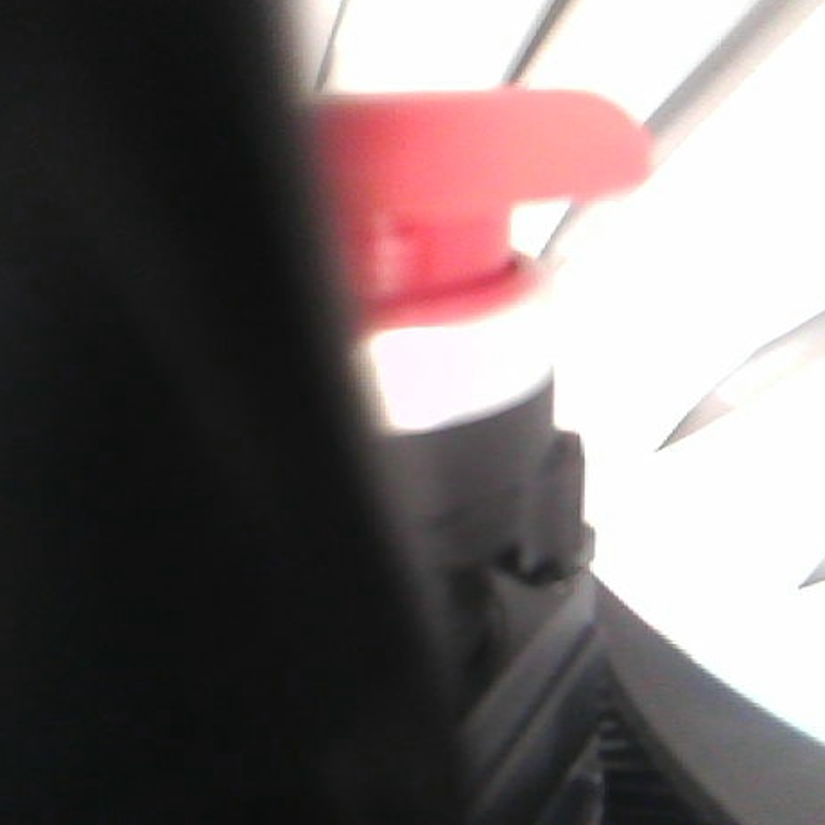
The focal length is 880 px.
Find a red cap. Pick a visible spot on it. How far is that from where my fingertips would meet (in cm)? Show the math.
Where the fingertips would meet: pixel (368, 614), depth ≈ 11.7 cm
Red cap: pixel (431, 171), depth ≈ 6.3 cm
Forward = object depth - fingertip depth = 6.3 - 11.7 = -5.4 cm
Right of the fingertips ≈ 0.4 cm
Down from the fingertips ≈ -4.6 cm
Distance = √(forward² + right² + down²) = √((-5.4)² + 0.4² + (-4.6)²) = 7.1 cm
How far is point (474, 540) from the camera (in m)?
0.07
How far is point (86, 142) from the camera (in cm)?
7.6
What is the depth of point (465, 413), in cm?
6.9
